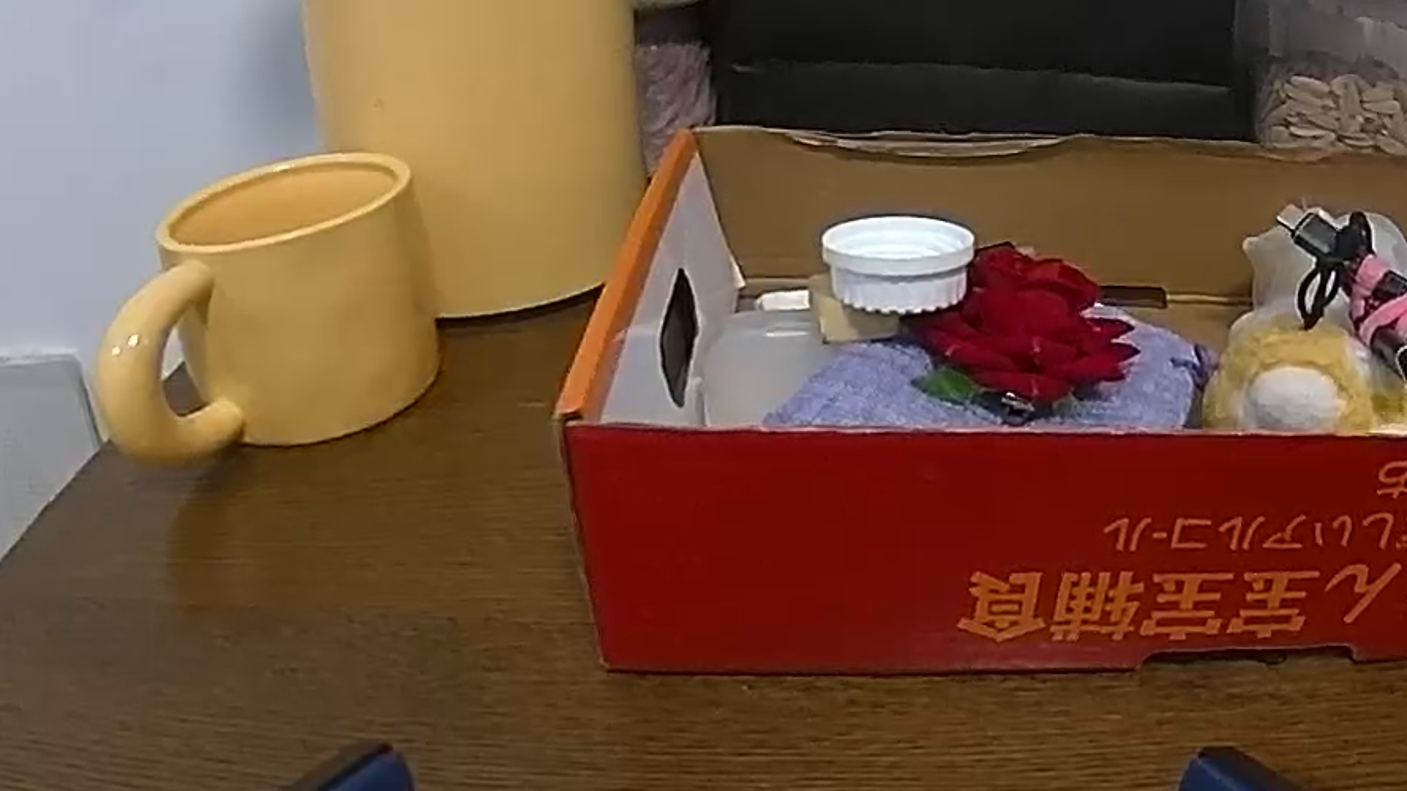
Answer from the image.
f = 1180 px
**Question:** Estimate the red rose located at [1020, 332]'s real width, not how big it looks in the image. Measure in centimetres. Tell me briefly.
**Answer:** Around 4.3 centimeters across.

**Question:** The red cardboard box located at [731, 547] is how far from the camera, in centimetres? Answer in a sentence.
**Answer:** The depth is 26.0 centimeters.

